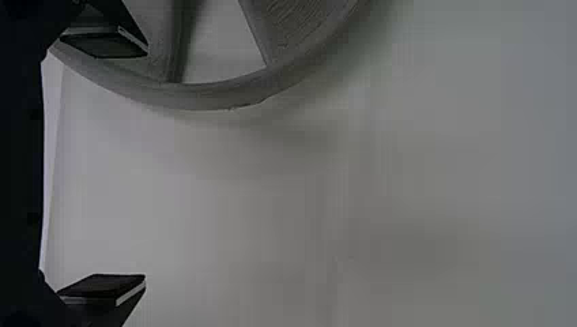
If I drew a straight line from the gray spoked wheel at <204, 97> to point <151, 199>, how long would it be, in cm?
10.7 cm.
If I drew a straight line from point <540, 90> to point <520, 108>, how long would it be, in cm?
2.2 cm.
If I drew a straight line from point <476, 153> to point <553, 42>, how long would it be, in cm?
11.0 cm.
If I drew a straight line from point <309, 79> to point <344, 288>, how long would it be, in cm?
17.8 cm.
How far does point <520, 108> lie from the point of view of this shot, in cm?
24.1 cm.
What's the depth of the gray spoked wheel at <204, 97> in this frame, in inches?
7.9 in.
